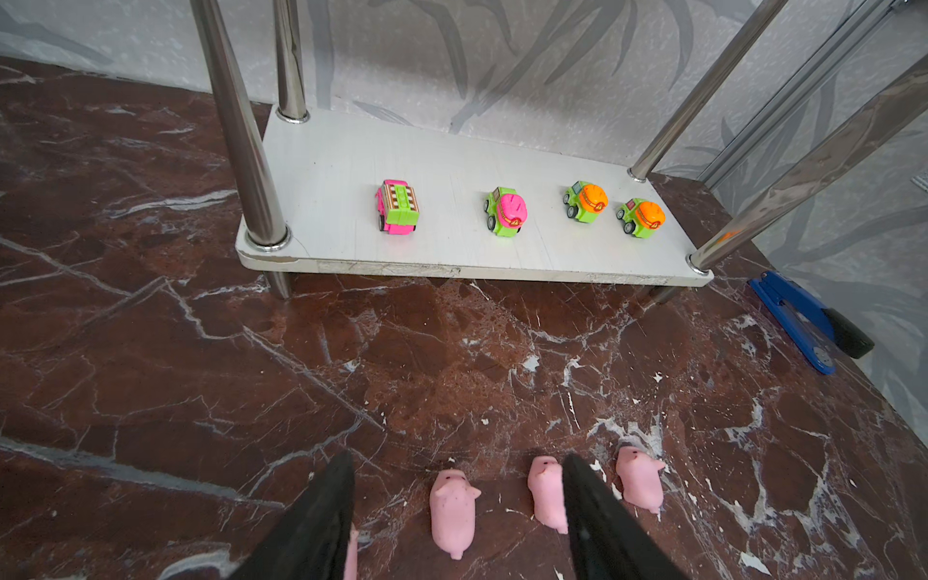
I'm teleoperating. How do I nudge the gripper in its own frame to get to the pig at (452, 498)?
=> 0.5 centimetres left, 13.1 centimetres down and 7.7 centimetres forward.
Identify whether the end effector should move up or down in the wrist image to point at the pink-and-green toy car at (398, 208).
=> Up.
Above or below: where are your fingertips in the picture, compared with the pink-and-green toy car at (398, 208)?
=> Below.
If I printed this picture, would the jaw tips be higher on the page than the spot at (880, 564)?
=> Yes.
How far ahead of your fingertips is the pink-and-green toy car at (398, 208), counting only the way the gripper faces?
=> About 19.4 centimetres.
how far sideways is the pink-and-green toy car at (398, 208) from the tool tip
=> 4.7 centimetres left.
